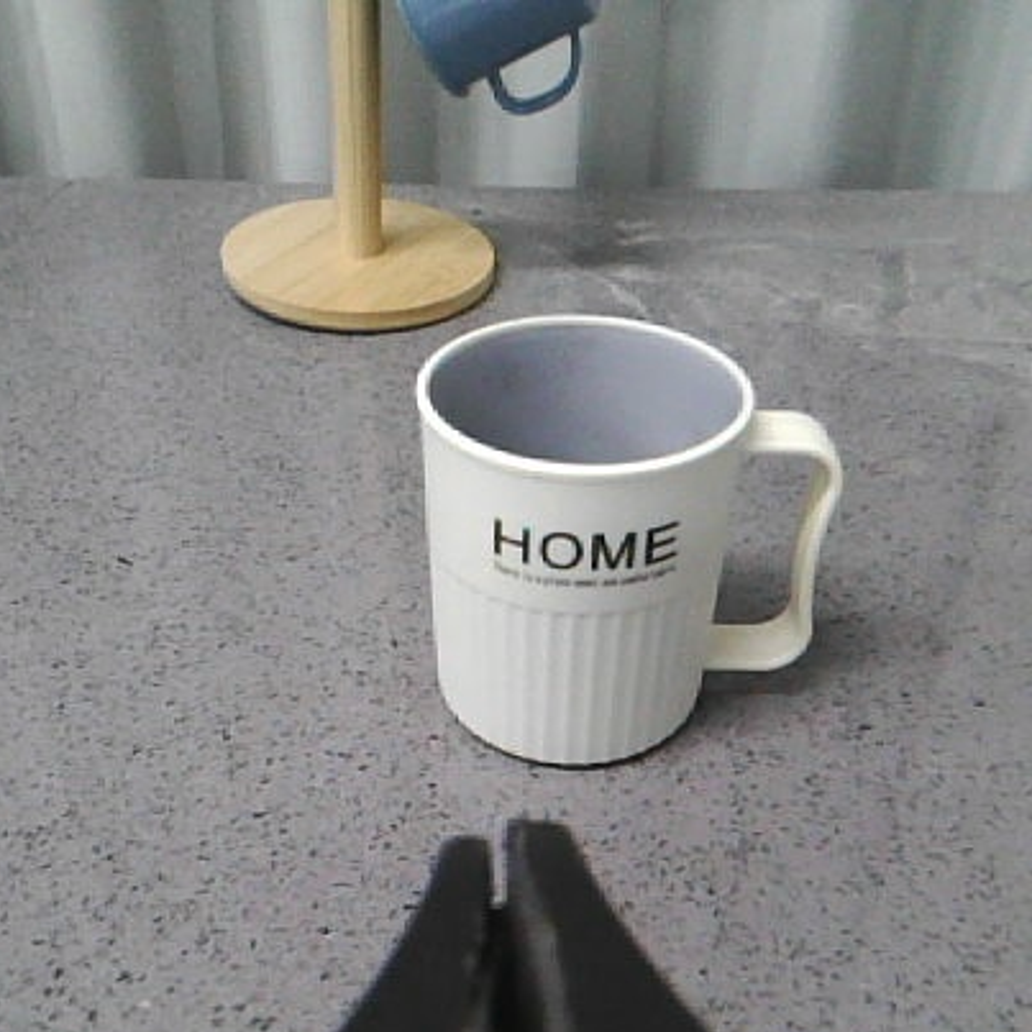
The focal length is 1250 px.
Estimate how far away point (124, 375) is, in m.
0.50
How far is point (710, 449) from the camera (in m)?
0.28
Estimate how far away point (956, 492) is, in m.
0.44
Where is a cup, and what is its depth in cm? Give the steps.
Location: (590, 441)
Endpoints: (620, 321), (652, 747)
Apparent size = sqrt((652 - 620)**2 + (747 - 321)**2) = 427 px
Real size ~ 11.2 cm
Distance from the camera = focal length * real size / apparent size = 1250 * 11.2 / 427 = 32.8 cm
